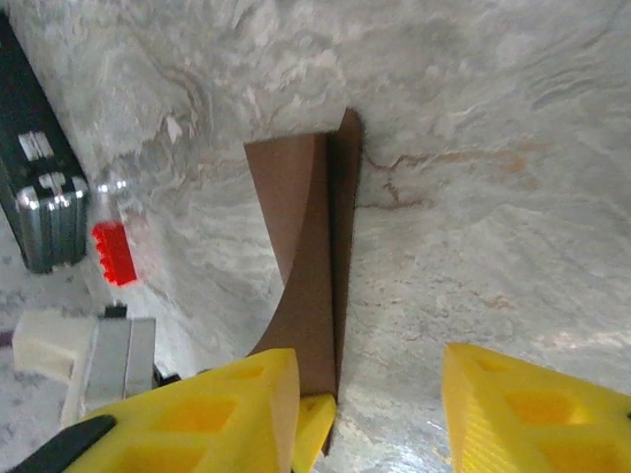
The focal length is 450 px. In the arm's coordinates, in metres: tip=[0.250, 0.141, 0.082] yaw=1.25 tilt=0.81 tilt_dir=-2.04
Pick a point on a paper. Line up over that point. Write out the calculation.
Paper: at (307, 255)
Spot straight below the gripper: (529, 259)
Gap right in the picture ≈ -0.100 m
Gap up in the picture ≈ -0.029 m
Picture right, in the arm's axes = (cos(yaw), sin(yaw)) = (cos(1.25), sin(1.25)) = (0.315, 0.949)
Picture up, in the arm's axes = (-sin(yaw), cos(yaw)) = (-0.949, 0.315)
Move = gap right × picture right + gap up × picture up = -0.100 × (0.315, 0.949) + (-0.029) × (-0.949, 0.315) = (-0.004, -0.104) m
Target = tip + move = (0.250, 0.141) + (-0.004, -0.104) = (0.246, 0.037) m
Distance to move = √((-0.004)² + (-0.104)²) = 0.104 m
Lined up to begin with (within 0.02 m)? 0.104 ≥ 0.02, so no
